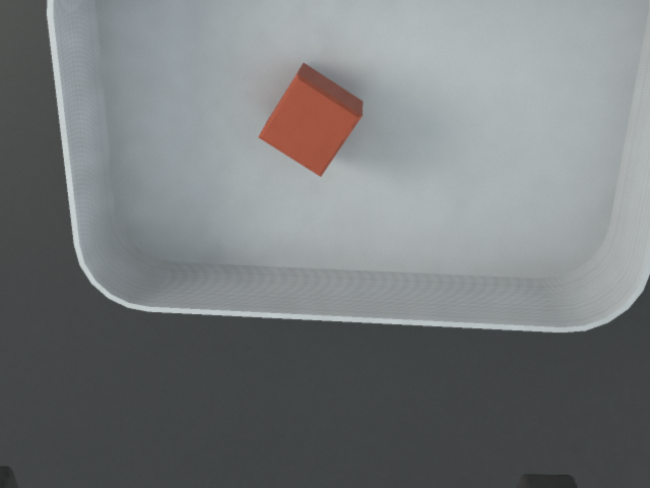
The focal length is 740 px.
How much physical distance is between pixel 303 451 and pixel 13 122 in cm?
20.9

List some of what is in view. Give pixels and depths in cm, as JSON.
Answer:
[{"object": "block", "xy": [312, 120], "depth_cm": 27.8}, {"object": "tray", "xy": [428, 191], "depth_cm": 31.6}]

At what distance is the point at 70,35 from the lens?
0.881ft

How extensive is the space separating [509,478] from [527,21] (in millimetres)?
219

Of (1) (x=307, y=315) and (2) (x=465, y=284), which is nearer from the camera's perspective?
(1) (x=307, y=315)

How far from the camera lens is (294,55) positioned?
297 millimetres

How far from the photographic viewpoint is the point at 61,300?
35.0 centimetres

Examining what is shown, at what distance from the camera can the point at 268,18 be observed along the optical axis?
292 millimetres

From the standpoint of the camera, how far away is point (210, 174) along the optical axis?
1.043 feet

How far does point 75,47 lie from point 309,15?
9.0cm

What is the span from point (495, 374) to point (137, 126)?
7.78 inches

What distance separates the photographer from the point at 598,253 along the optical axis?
1.049 ft

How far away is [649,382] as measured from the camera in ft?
1.144

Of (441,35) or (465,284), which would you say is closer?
(441,35)

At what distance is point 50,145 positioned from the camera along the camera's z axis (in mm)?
320

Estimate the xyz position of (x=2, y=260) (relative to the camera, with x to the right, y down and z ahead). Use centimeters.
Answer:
(-15.2, 0.8, 34.3)

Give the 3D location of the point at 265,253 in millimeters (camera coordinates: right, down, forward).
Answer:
(-27, 4, 331)
